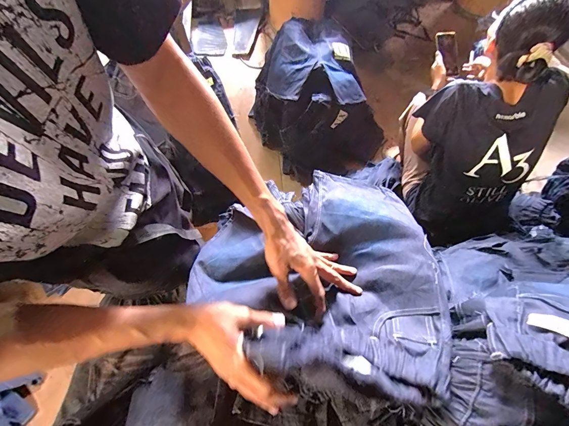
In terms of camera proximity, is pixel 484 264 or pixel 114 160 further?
pixel 484 264

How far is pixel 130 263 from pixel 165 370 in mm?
292

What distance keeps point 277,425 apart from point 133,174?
0.470m

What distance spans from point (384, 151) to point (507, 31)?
966 mm

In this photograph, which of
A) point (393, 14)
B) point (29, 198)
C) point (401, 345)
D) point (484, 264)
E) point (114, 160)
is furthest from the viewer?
point (393, 14)

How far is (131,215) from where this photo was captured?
0.395 m

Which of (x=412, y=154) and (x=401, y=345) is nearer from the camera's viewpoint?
(x=401, y=345)

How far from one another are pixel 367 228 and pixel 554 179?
1557 mm

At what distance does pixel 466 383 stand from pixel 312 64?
4.532 ft

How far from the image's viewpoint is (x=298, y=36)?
1465 millimetres

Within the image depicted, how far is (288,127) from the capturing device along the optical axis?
1526mm

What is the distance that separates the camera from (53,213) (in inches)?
9.54

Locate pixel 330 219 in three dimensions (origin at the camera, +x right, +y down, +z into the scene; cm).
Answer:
(8.9, 1.2, 58.3)

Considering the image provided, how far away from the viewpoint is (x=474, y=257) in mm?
863

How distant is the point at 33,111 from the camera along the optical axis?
0.744 ft

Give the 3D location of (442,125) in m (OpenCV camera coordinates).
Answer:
(0.532, -0.295, 1.019)

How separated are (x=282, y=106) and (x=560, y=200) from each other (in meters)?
1.577

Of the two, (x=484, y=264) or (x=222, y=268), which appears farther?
(x=484, y=264)

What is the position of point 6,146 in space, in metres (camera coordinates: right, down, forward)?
(-0.182, -0.044, 0.199)

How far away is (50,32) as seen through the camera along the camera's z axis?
9.04 inches

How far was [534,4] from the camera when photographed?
0.764 metres

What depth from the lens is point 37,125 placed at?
23.2 cm

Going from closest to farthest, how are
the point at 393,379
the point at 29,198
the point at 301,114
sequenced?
the point at 29,198
the point at 393,379
the point at 301,114
